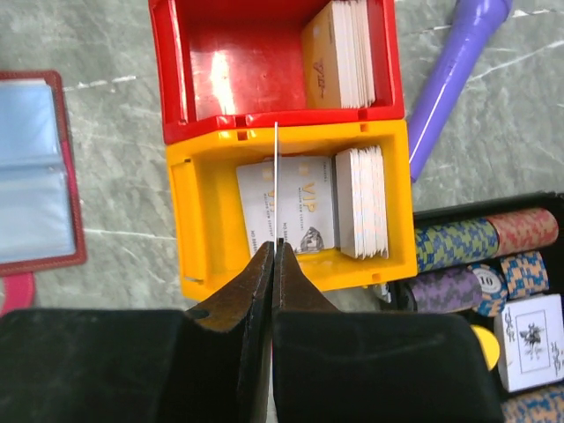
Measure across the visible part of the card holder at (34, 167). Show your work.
Physical size: about 16.1 cm
Edges: (43, 70), (43, 270)
Size in pixels = 270 - 70 = 200 px
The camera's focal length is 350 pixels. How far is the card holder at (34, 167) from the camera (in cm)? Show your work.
Distance from the camera = focal length * physical size / size in pixels = 350 * 16.1 / 200 = 28.2 cm
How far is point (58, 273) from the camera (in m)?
0.283
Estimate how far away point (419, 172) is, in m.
0.319
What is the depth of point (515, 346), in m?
0.342
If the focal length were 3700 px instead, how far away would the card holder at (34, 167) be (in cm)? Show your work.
Distance from the camera = focal length * physical size / size in pixels = 3700 * 16.1 / 200 = 297.9 cm
